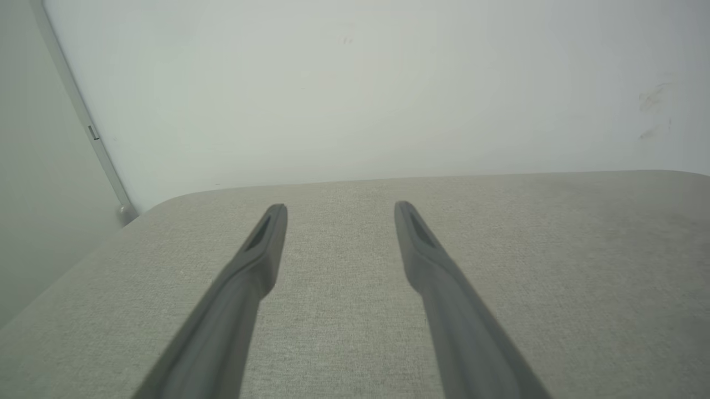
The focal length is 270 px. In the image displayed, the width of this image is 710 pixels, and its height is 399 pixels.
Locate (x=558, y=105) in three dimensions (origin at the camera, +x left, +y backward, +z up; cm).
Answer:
(-48.1, -63.3, 20.4)

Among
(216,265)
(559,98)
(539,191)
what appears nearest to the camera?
(216,265)

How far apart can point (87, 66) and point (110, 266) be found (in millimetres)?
586

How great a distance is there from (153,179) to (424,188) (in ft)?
2.445

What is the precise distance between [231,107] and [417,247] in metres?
0.694

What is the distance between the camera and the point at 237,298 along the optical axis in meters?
0.070

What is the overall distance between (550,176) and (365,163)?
39.7 centimetres

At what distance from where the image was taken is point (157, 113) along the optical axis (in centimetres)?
66.6

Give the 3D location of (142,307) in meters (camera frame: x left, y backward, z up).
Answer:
(0.218, -0.268, -0.120)

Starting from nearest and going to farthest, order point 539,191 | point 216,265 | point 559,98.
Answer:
1. point 216,265
2. point 539,191
3. point 559,98

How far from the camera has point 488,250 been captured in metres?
0.308

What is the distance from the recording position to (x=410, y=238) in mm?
86

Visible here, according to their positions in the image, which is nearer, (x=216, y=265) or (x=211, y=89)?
(x=216, y=265)

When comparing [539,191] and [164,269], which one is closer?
[164,269]

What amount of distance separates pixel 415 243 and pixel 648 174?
0.667 meters

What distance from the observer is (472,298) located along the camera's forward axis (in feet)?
0.214

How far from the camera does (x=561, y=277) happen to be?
265 millimetres

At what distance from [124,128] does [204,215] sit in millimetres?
482

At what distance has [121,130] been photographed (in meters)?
0.689

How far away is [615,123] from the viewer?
0.648m

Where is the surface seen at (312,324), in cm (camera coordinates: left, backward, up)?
(3.9, -24.1, -12.0)

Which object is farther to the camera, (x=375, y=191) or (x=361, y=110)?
(x=361, y=110)

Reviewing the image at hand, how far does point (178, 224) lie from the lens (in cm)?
41.8
